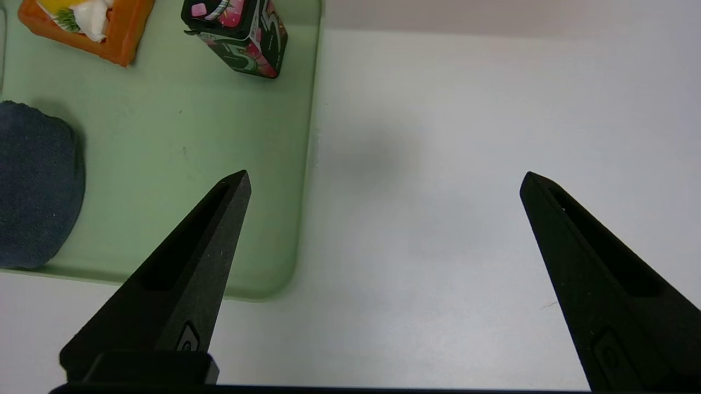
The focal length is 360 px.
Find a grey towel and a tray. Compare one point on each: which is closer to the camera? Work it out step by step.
Grey towel: pixel (42, 167), depth ≈ 26.8 cm
Tray: pixel (181, 121), depth ≈ 30.2 cm
Comparison: 26.8 < 30.2
Answer: grey towel
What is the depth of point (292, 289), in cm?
28.5
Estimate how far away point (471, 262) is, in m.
0.28
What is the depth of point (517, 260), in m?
0.28
